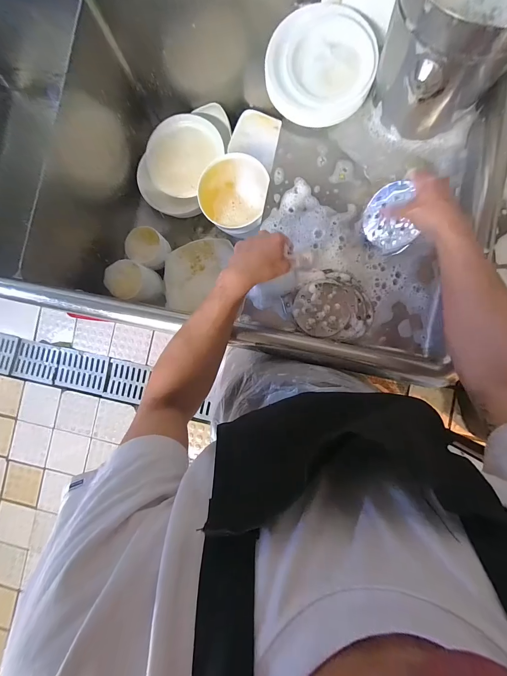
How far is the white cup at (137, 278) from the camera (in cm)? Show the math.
Endpoints: (105, 269), (163, 295)
Physical size ≈ 17.3 cm
Size in pixels = sqrt((163 - 105)^2 + (295 - 269)^2) = 64 px
Focal length ≈ 280 px
Distance = focal length * physical size / size in pixels = 280 * 17.3 / 64 = 75.7 cm
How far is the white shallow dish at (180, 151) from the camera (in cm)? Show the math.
Endpoints: (204, 118), (157, 189)
Physical size ≈ 24.3 cm
Size in pixels = sqrt((204 - 157)^2 + (189 - 118)^2) = 85 px
Distance = focal length * physical size / size in pixels = 280 * 24.3 / 85 = 80.0 cm
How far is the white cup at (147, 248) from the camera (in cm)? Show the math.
Endpoints: (126, 237), (167, 256)
Physical size ≈ 12.5 cm
Size in pixels = sqrt((167 - 126)^2 + (256 - 237)^2) = 45 px
Distance = focal length * physical size / size in pixels = 280 * 12.5 / 45 = 77.8 cm
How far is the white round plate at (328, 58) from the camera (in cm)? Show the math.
Endpoints: (319, 3), (319, 129)
Physical size ≈ 22.0 cm
Size in pixels = 129 - 3 = 126 px
Distance = focal length * physical size / size in pixels = 280 * 22.0 / 126 = 48.9 cm
